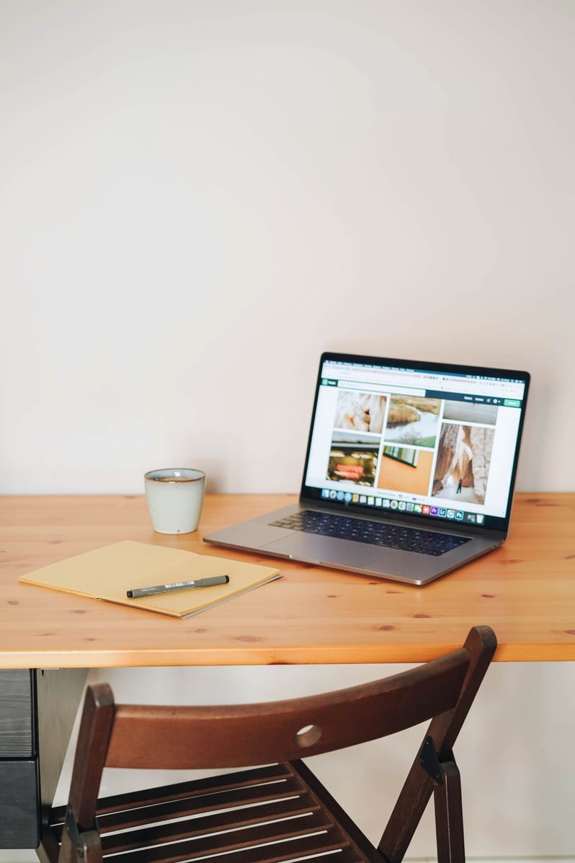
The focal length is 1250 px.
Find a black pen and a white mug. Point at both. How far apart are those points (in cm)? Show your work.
Black pen: pixel (176, 586), depth ≈ 139.5 cm
White mug: pixel (175, 499), depth ≈ 160.1 cm
Offset in the image plane ≈ 8.8 cm
Depth offset = 160.1 − 139.5 = 20.6 cm
Total distance = √(offset in the image plane² + depth offset²) = √(8.8² + 20.6²) = 22.4 cm
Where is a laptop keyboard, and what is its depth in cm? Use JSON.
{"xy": [371, 531], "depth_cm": 161.5}
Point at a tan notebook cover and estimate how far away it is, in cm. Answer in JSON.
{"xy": [148, 573], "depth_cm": 144.4}
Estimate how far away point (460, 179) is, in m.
1.807
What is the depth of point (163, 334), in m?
1.812
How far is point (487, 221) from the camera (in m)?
1.819
